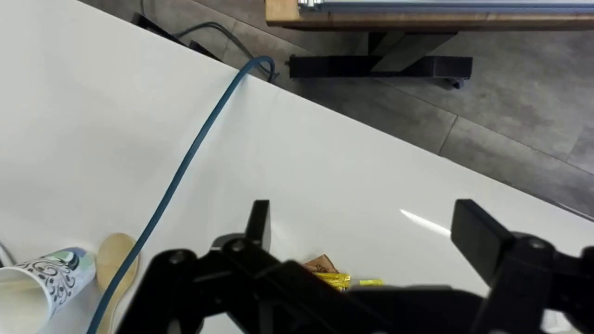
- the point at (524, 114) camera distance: 126.4 centimetres
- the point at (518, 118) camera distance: 126.7 centimetres
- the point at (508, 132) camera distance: 127.7 centimetres
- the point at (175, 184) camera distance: 39.5 centimetres
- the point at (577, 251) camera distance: 46.9 centimetres
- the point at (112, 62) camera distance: 46.9 centimetres
